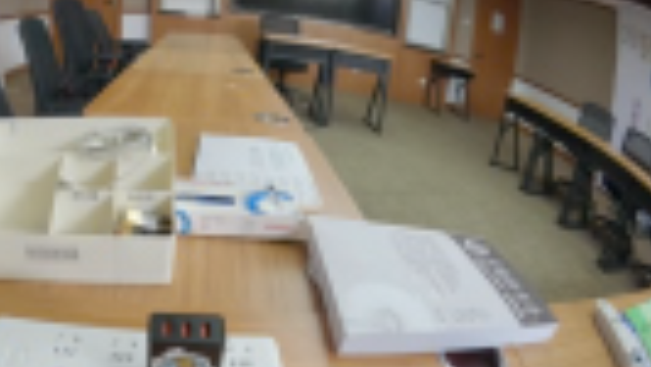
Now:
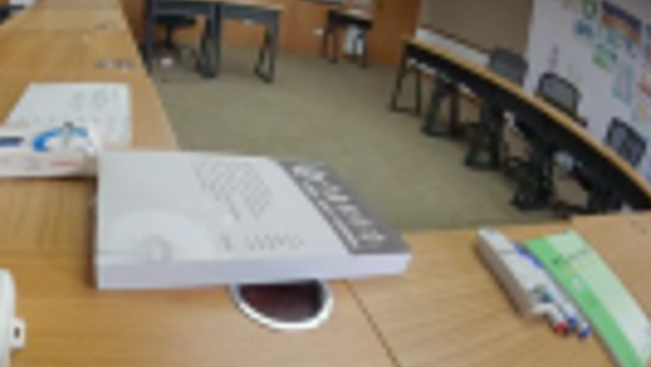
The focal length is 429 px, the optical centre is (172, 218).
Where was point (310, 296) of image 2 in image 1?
[489, 359]
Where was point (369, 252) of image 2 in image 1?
[531, 323]
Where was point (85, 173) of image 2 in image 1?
[295, 237]
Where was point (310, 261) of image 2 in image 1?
[495, 332]
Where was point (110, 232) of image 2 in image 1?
[346, 302]
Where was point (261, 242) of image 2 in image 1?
[463, 315]
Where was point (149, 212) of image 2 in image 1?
[372, 284]
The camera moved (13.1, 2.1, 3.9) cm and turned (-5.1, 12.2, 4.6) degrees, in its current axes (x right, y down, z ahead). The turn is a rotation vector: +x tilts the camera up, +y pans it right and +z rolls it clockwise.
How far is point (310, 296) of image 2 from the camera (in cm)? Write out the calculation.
In image 1: (489, 359)
Lens distortion: too large to triangulate
Estimated depth ≈ 33.5 cm
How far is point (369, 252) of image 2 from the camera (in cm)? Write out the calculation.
In image 1: (531, 323)
Lens distortion: too large to triangulate
Estimated depth ≈ 35.0 cm
